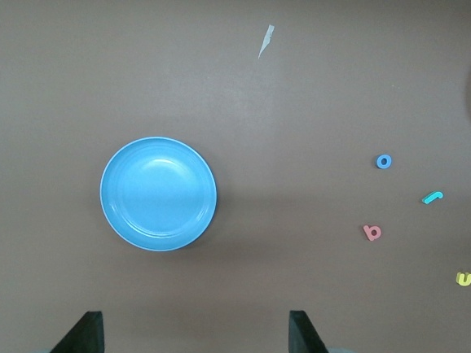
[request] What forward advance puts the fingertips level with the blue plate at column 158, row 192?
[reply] approximately 39.1 cm
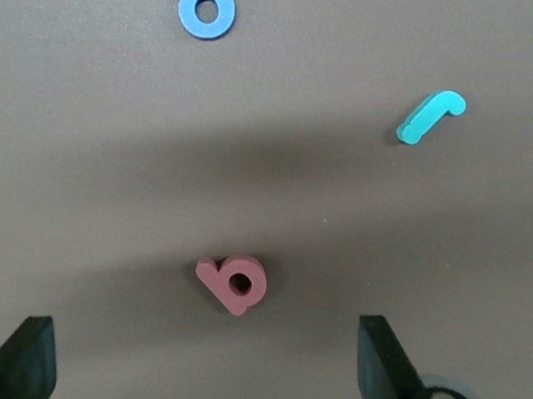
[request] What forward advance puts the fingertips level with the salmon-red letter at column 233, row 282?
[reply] approximately 8.4 cm
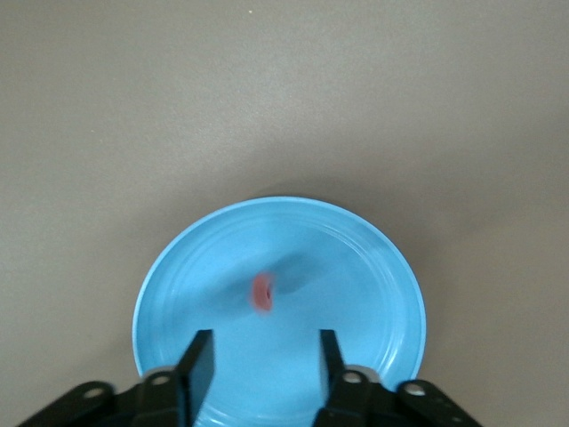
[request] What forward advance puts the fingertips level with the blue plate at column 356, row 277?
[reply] approximately 7.9 cm
